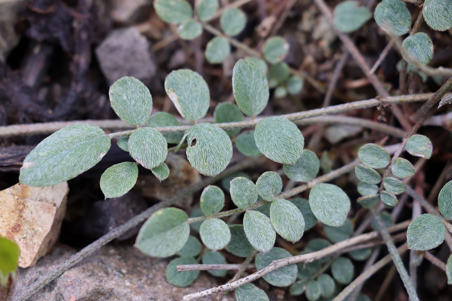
**Question:** How far off is the plant stem at x=294, y=260 from the rock at x=109, y=277 in cm?
**Answer:** roughly 3.9 centimeters

**Question:** Tell me the distance between the camera and the plant stem at x=294, y=260. I need it in cm.
**Answer:** roughly 10.1 centimeters

**Question:** Measure how much further back the gray rock at x=126, y=56 is relative to the rock at x=109, y=277. I need it in cm.
**Answer:** roughly 3.6 centimeters

**Question:** Pick the farther one: the point at x=321, y=131 or the point at x=271, y=231.
**Answer:** the point at x=321, y=131

**Question:** Given the point at x=106, y=69 and the silvery green leaf at x=64, y=155, return the one farther from the camera.
**Answer:** the point at x=106, y=69

**Question:** What's the depth to the point at x=308, y=165 in cm?
**Answer:** roughly 10.4 centimeters

**Question:** Length of the straight line joining the silvery green leaf at x=64, y=155 and the gray rock at x=126, y=56 in cm?
**Answer:** roughly 5.8 centimeters

